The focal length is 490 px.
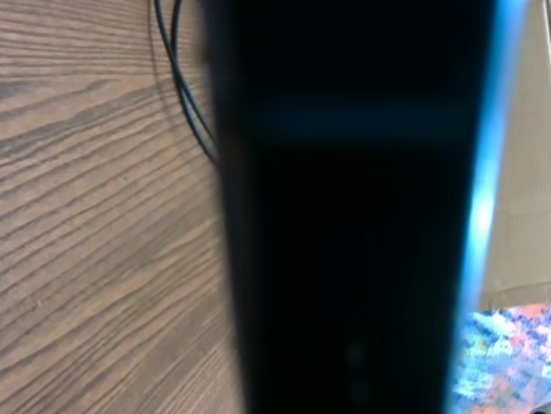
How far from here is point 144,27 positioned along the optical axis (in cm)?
38.5

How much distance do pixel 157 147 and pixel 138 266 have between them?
94 millimetres

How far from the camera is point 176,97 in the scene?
0.409m

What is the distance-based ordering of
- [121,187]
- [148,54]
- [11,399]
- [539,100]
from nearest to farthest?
[11,399] → [121,187] → [148,54] → [539,100]

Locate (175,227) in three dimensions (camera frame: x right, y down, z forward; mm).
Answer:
(-72, 16, 373)

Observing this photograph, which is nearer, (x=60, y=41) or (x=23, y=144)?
(x=23, y=144)

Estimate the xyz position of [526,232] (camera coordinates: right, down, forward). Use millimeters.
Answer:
(503, 51, 914)

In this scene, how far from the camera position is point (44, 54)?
285mm

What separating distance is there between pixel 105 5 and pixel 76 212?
0.151 m

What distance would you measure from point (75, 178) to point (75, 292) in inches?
2.50

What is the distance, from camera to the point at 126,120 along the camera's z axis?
34.3 centimetres

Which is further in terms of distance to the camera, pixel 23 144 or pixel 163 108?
pixel 163 108

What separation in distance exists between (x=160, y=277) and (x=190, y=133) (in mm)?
132

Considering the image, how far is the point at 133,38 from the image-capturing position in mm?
369

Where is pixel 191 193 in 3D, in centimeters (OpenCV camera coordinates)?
(-6.5, -1.1, 40.2)

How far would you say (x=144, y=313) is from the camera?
1.051 feet

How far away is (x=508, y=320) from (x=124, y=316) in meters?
0.923

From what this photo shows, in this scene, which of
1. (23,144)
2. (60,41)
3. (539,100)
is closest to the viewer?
(23,144)

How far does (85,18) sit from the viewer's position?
1.064 feet

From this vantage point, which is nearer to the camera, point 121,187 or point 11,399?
point 11,399

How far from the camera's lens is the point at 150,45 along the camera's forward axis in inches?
15.29

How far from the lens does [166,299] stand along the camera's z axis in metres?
0.345

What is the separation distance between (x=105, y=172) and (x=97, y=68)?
6.9cm
